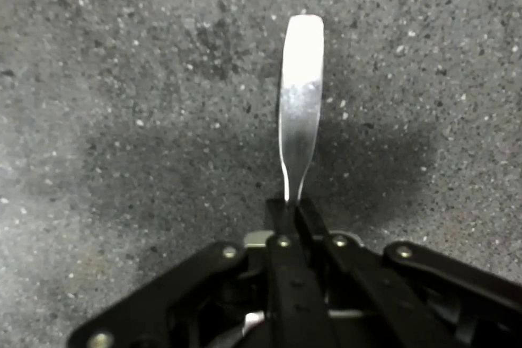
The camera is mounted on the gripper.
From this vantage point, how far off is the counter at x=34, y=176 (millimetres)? Somewhere near 175 mm.
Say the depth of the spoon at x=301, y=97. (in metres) The spoon at x=301, y=97 sits about 0.154 m away.
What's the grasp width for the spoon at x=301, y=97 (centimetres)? roughly 1.7 cm
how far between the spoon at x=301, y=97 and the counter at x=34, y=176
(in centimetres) Roughly 12.2 cm.
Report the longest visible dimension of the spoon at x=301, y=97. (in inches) Best guess, 2.9 in.
